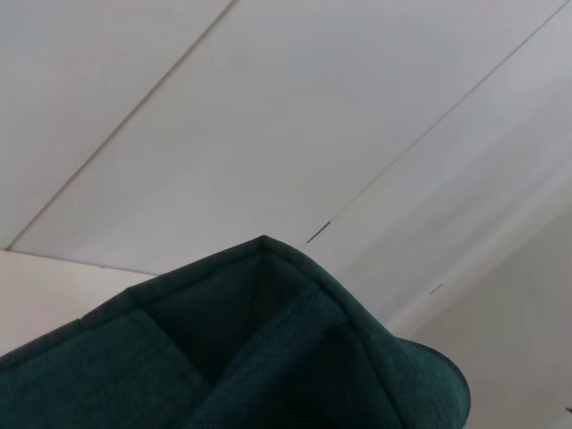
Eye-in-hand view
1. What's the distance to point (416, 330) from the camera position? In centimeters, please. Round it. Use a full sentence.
Point (416, 330) appears at a camera distance of 162 cm.
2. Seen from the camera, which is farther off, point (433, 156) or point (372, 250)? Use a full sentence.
Comparing how far point (433, 156) and point (372, 250) are from the camera, the farther is point (372, 250).
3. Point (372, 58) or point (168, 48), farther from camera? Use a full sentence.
Between point (372, 58) and point (168, 48), the greater distance from the camera belongs to point (372, 58).
